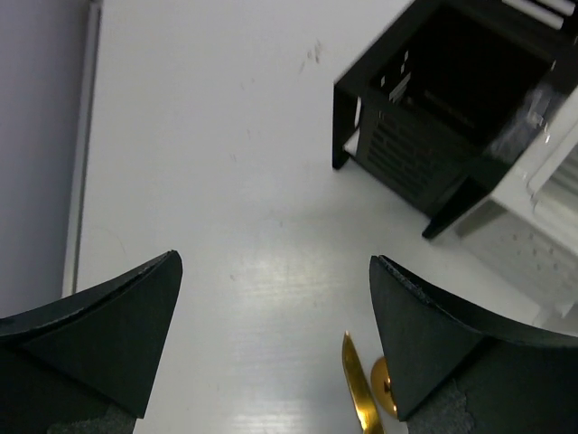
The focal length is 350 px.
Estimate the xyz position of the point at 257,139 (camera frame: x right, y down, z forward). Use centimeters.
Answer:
(-3.0, -7.9, 35.2)

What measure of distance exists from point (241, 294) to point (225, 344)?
0.148ft

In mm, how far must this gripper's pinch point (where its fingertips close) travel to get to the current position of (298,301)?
168

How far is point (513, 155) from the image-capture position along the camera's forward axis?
185 mm

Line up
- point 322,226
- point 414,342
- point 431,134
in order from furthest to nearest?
point 322,226 → point 431,134 → point 414,342

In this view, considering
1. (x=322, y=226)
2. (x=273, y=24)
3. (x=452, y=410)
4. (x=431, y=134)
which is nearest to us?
(x=452, y=410)

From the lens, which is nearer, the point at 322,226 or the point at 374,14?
the point at 322,226

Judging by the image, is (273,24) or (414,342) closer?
(414,342)

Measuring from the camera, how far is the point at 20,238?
0.327 metres

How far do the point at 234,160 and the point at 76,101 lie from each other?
220 mm

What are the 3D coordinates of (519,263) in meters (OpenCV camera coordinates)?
(0.160, 0.030, 0.241)

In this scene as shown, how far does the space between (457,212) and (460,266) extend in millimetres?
86

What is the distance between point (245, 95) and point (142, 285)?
0.970ft

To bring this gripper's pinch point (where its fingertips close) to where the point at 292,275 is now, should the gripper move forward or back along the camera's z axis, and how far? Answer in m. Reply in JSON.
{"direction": "forward", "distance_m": 0.165}

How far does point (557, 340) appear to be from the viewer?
63 mm

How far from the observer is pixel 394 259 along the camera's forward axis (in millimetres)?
308

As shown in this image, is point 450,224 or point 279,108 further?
point 279,108

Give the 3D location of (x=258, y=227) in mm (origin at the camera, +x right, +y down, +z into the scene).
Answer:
(-27, 8, 329)

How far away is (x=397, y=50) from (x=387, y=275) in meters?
0.152

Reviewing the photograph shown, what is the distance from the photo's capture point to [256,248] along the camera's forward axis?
32.5cm

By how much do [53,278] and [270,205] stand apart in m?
0.235

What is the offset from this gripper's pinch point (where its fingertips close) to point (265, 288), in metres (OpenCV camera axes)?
(-0.014, 0.044, 0.165)

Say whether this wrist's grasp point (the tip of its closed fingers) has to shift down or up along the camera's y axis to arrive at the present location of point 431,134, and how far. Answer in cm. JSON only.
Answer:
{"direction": "up", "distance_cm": 6.4}

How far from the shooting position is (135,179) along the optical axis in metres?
0.358

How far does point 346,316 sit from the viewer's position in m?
0.300

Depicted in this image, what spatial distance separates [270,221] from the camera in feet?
1.081

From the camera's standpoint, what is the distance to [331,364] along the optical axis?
292 mm
